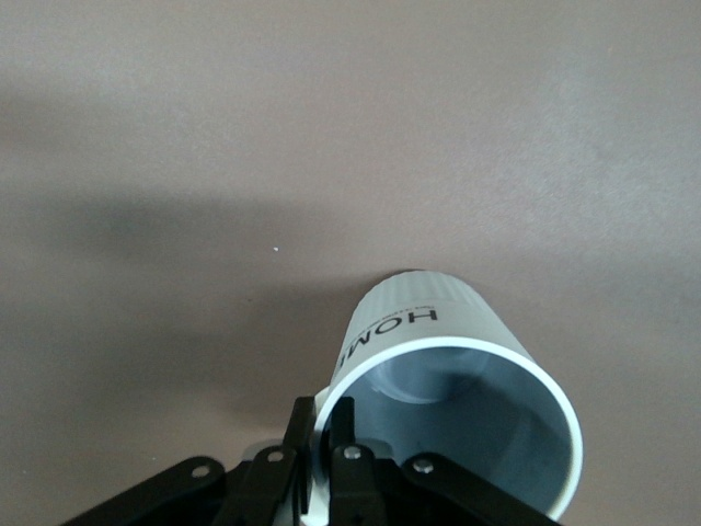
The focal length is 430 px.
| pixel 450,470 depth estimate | 10.7 centimetres. |
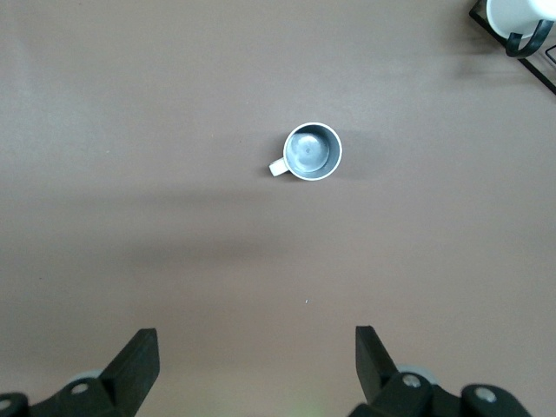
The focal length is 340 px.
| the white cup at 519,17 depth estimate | 43.2 centimetres. |
